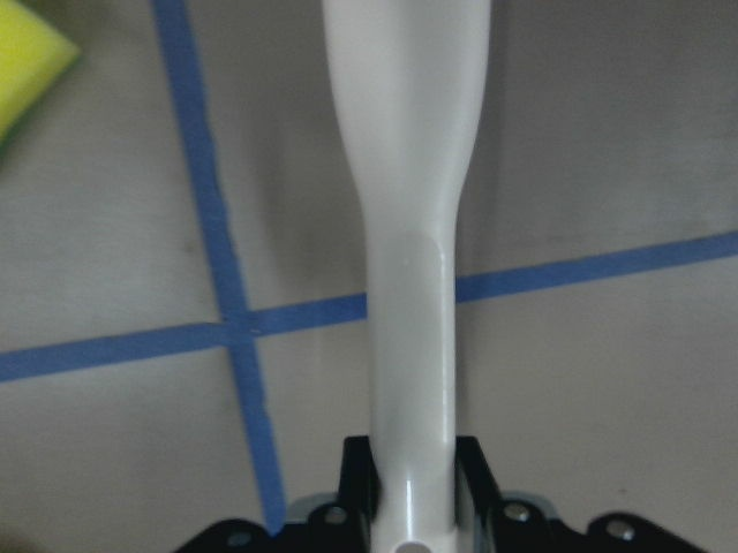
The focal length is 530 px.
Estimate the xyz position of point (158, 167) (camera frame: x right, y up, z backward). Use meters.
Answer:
(-0.065, 0.032, -0.159)

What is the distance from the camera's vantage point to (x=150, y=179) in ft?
0.524

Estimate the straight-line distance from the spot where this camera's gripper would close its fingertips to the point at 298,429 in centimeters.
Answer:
5.4

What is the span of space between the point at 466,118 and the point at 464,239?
69 millimetres

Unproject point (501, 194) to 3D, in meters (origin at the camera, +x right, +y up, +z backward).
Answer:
(0.043, 0.027, -0.185)

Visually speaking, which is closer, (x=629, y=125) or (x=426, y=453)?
(x=426, y=453)

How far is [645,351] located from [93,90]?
0.220 metres

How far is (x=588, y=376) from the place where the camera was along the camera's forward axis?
8.55 inches

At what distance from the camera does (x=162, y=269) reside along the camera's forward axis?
16.9 cm

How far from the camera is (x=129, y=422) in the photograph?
0.598 feet

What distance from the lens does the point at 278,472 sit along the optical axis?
201 mm

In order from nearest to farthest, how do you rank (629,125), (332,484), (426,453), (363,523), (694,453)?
1. (363,523)
2. (426,453)
3. (629,125)
4. (332,484)
5. (694,453)

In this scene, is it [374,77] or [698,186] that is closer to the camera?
[374,77]

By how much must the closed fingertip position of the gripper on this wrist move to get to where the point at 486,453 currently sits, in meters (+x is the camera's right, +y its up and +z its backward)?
(0.034, -0.014, -0.059)

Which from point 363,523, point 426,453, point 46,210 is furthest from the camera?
point 46,210

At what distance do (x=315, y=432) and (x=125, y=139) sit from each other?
0.119 m

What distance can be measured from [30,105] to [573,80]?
0.545ft

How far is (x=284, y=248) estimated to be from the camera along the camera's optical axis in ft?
0.574

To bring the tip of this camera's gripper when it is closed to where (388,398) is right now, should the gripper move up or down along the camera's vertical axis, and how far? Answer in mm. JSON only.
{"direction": "up", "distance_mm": 29}

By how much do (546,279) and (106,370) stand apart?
0.515ft

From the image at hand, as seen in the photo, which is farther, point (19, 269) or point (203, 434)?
point (203, 434)

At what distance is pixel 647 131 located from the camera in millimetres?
190

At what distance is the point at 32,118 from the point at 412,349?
124mm

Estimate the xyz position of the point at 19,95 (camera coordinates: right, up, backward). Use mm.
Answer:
(-96, 48, -143)

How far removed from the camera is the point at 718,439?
244 millimetres

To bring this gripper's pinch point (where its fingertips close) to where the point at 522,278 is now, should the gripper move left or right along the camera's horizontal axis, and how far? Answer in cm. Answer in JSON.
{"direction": "right", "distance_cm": 4.3}

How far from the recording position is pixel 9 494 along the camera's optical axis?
18.1 cm
